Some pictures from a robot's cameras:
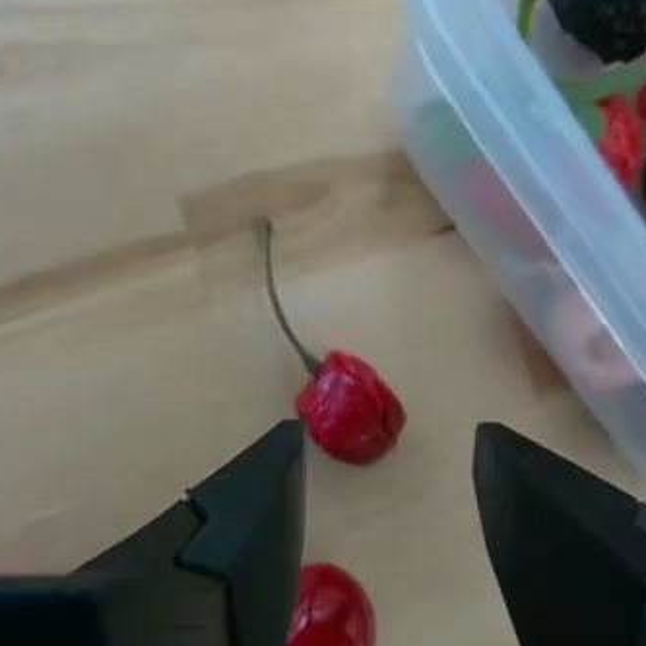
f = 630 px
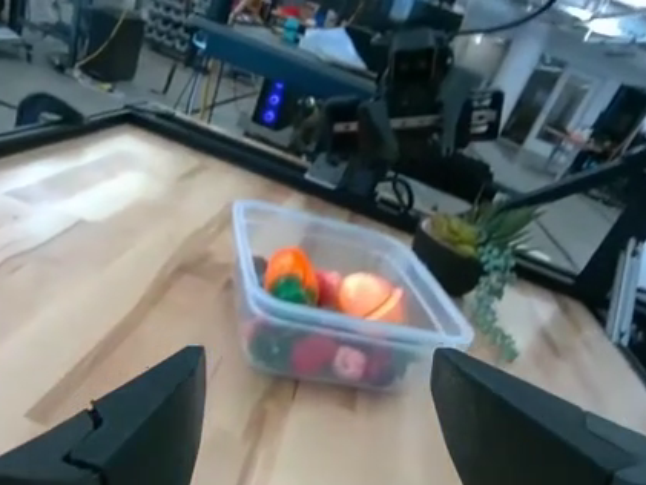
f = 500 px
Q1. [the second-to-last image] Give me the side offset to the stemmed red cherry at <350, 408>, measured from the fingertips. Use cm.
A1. About 0.7 centimetres left.

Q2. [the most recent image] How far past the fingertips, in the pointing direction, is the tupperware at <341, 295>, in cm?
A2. About 26.1 centimetres.

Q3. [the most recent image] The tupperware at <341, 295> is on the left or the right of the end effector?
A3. For the tupperware at <341, 295>, it's right.

